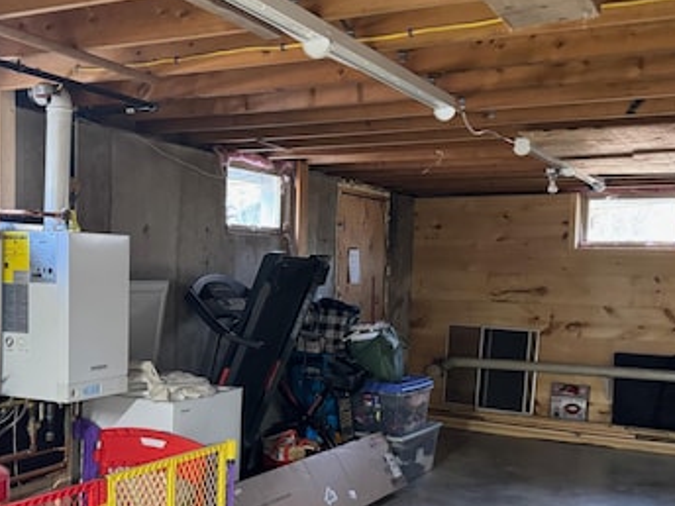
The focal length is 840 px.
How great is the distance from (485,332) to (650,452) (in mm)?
1895

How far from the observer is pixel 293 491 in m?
4.70

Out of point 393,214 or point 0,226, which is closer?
point 0,226

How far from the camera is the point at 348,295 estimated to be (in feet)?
24.8

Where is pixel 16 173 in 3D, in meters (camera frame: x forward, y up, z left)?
(3.97, 0.39, 1.55)

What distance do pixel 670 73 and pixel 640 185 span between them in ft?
14.3

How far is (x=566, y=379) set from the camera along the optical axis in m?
8.19

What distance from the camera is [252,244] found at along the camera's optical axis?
6.15 metres

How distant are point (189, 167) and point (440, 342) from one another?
417cm

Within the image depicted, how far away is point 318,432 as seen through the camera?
5960mm

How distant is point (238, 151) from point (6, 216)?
2266 millimetres

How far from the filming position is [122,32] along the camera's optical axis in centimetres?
314

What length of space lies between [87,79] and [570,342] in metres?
5.81

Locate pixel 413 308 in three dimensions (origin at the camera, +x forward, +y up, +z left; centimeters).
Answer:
(893, -59, -78)

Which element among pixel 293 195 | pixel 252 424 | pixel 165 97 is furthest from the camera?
pixel 293 195

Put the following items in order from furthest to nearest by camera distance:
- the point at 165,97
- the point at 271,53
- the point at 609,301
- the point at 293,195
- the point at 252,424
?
the point at 609,301, the point at 293,195, the point at 252,424, the point at 165,97, the point at 271,53

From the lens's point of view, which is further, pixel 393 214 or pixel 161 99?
pixel 393 214

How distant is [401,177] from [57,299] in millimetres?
4383

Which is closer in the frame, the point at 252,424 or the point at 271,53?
the point at 271,53

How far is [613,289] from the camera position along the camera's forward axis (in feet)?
26.6

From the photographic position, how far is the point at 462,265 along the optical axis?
8.74 metres

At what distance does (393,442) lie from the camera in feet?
19.2

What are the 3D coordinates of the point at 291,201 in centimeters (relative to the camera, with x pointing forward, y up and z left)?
(658, 40, 36)
